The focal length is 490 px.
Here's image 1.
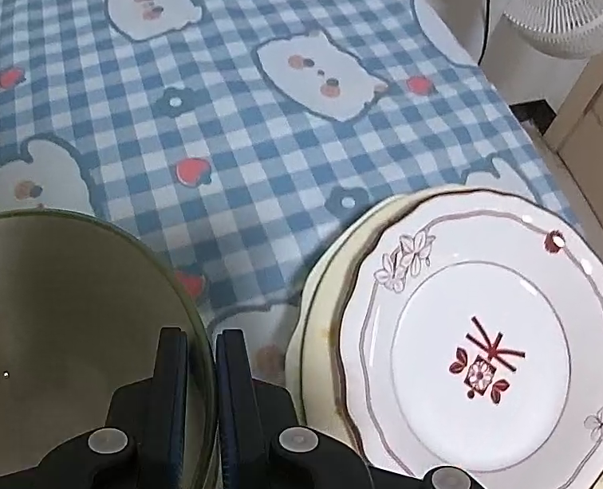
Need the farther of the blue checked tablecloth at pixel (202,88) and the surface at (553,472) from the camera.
blue checked tablecloth at pixel (202,88)
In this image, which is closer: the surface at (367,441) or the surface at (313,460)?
surface at (313,460)
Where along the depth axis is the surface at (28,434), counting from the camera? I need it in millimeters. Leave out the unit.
139
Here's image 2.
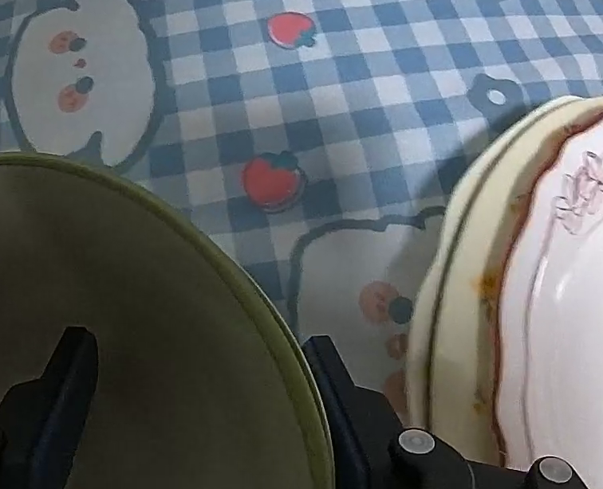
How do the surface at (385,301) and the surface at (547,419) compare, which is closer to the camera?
surface at (547,419)
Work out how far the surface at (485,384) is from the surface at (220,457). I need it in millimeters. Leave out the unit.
78
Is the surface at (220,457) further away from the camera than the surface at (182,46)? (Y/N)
N.
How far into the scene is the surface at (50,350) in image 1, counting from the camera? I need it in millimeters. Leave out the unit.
144
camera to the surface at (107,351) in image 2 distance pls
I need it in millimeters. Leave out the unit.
117
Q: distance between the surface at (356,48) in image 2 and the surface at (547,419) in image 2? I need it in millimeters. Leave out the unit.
172
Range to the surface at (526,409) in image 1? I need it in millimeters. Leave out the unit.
237
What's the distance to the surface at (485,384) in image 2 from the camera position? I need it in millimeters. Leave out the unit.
134
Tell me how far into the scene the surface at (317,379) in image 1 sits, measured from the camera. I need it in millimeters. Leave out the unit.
218
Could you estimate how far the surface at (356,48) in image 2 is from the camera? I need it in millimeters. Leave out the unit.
215
